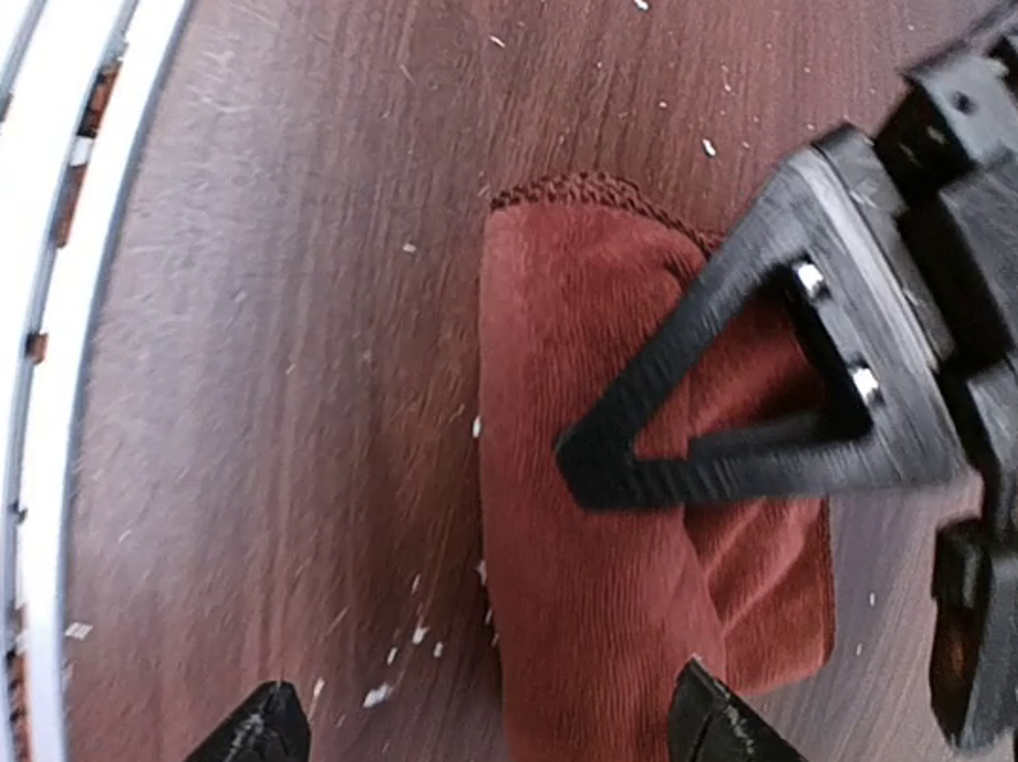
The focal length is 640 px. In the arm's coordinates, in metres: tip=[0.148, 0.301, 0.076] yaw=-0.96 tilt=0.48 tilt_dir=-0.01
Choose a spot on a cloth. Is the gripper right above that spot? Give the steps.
Cloth: pixel (608, 600)
Where the gripper would land: (408, 574)
Offset right in the picture: about 0.037 m
Offset up in the picture: about 0.004 m
Picture right, in the arm's axes = (cos(yaw), sin(yaw)) = (cos(-0.96), sin(-0.96)) = (0.574, -0.819)
Picture up, in the arm's axes = (-sin(yaw), cos(yaw)) = (0.819, 0.574)
Move = offset right * picture right + offset up * picture up = 0.037 * (0.574, -0.819) + 0.004 * (0.819, 0.574) = (0.025, -0.028) m
Target = tip + move = (0.148, 0.301) + (0.025, -0.028) = (0.173, 0.273) m
Distance to move = sqrt(0.025^2 + (-0.028)^2) = 0.038 m
Lined up (within 0.02 m)? 0.038 >= 0.02, so no
